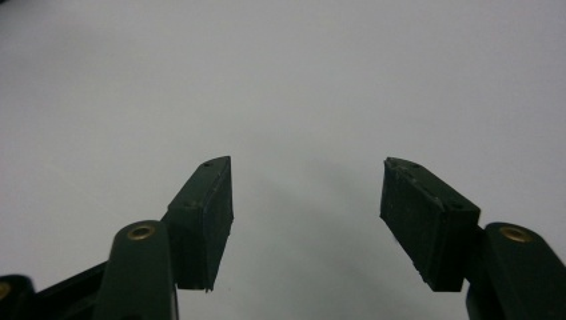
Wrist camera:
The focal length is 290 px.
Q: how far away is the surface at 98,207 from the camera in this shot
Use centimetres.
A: Looks like 18.5 centimetres.
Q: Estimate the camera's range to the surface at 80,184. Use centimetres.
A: 19.5 centimetres or so.
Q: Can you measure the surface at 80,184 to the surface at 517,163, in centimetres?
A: ~28.0 centimetres
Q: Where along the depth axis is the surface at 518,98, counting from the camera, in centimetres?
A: It's roughly 20.0 centimetres from the lens.
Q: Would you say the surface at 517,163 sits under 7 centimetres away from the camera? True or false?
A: False
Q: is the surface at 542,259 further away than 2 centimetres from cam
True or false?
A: True
